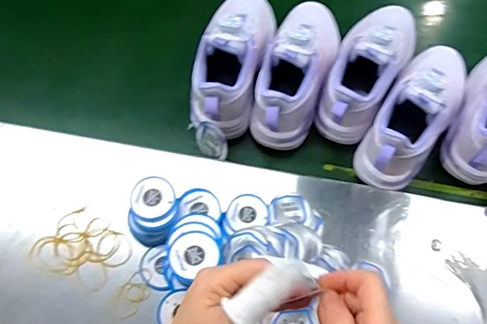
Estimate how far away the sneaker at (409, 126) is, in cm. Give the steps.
Opposite edges: (453, 49), (369, 185)
Actual size parallel to the image plane ≈ 19.1 cm
Size in pixels = √((453 - 369)² + (185 - 49)²) = 160 px
Focal length ≈ 430 px
Depth = focal length × actual size / size in pixels = 430 × 19.1 / 160 = 51.3 cm
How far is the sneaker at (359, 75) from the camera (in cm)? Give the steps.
Opposite edges: (402, 7), (323, 136)
Actual size parallel to the image plane ≈ 19.0 cm
Size in pixels = √((402 - 323)² + (136 - 7)²) = 151 px
Depth = focal length × actual size / size in pixels = 430 × 19.0 / 151 = 54.1 cm
